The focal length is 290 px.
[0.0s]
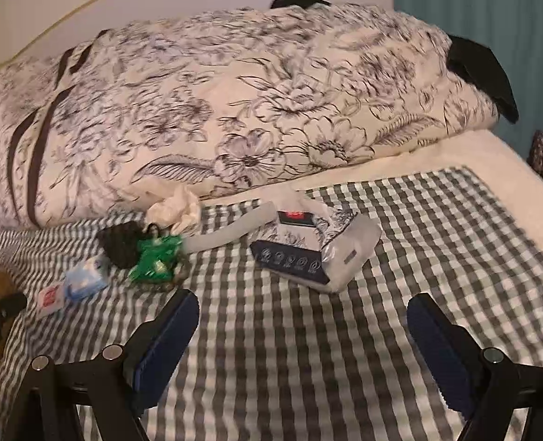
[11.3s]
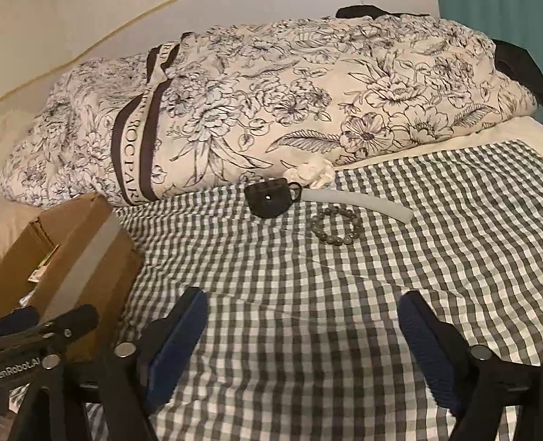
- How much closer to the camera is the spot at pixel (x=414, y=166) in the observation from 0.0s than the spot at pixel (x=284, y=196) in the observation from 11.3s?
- 7.1 cm
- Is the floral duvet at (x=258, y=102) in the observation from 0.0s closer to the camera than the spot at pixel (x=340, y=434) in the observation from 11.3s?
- nope
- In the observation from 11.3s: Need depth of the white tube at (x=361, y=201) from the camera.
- approx. 41.4 cm
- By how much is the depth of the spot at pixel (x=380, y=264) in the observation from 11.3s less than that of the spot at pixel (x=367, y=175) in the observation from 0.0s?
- 7.4 cm
